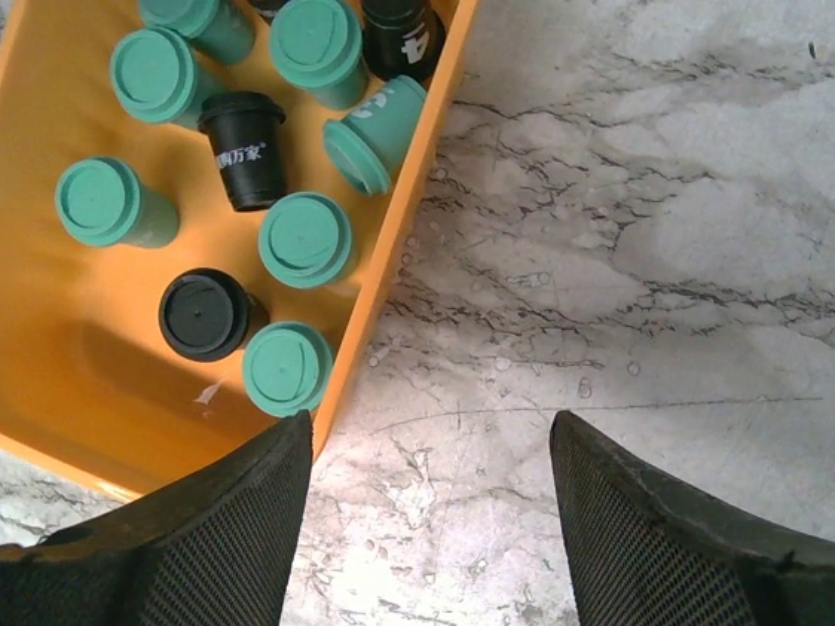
**To center the gripper on the shallow orange plastic tray at (51, 372), go left or right?**
left

**Let me know the depth of the shallow orange plastic tray at (51, 372). In cm, please.**
25.4 cm

